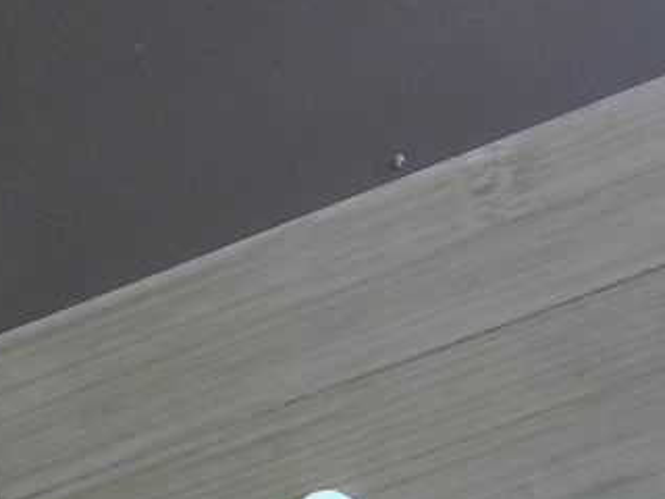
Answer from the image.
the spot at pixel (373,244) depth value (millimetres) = 231
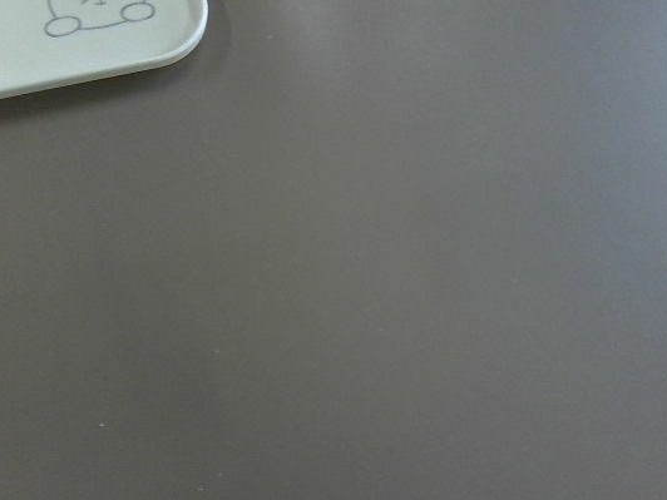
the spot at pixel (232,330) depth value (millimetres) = 291
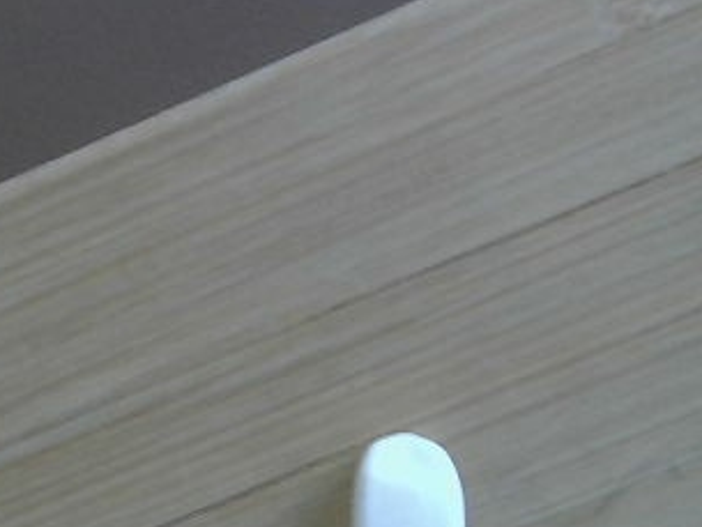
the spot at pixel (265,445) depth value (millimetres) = 176
